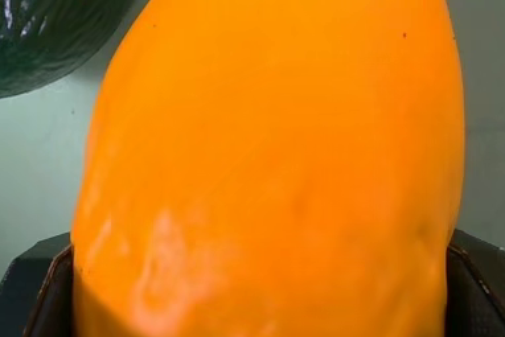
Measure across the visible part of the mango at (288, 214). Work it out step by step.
True size ≈ 5.3 cm
Endpoints: (76, 214), (456, 214)
Apparent size = 456 − 76 = 380 px
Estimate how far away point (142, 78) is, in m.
0.070
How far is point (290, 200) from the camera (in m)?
0.061
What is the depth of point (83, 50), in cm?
10.5
